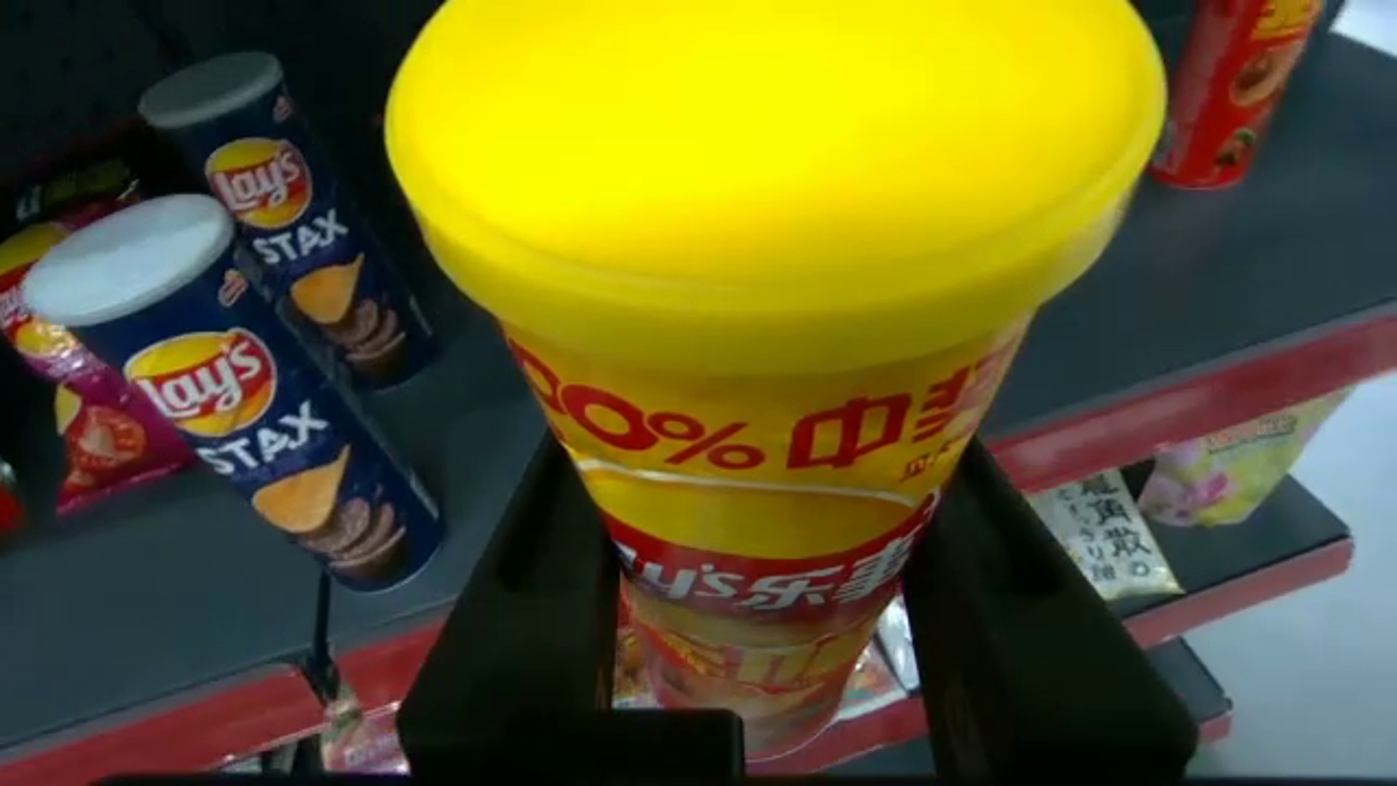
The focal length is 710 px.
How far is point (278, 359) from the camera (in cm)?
29.1
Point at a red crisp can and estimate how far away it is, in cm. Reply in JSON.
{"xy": [1249, 33], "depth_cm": 44.0}
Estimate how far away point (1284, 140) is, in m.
0.54
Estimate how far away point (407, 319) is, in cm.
49.0
